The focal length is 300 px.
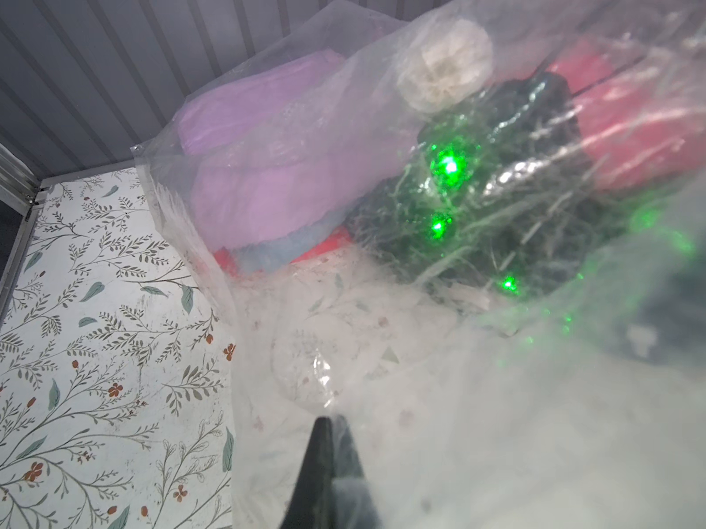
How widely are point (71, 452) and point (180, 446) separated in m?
0.113

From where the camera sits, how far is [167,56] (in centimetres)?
39.2

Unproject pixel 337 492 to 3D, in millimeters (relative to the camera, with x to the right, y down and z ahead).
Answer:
(-4, 48, 66)

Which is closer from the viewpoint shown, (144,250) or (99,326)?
(99,326)

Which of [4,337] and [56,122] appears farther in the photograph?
[56,122]

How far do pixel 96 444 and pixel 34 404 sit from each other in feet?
0.308

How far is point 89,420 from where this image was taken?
0.945ft

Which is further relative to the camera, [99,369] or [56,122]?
[56,122]

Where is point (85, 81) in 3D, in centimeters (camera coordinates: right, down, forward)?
(-37.9, -24.3, 38.6)

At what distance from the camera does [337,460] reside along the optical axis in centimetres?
7.6

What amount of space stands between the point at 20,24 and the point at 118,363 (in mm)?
398

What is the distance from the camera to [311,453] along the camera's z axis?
0.250ft

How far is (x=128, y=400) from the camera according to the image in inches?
11.76

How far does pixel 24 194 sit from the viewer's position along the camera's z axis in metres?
0.458

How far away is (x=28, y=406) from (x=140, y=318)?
0.135m

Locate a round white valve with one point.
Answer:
[446,64]

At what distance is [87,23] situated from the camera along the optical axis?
339 millimetres

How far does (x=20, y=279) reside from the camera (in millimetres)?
365
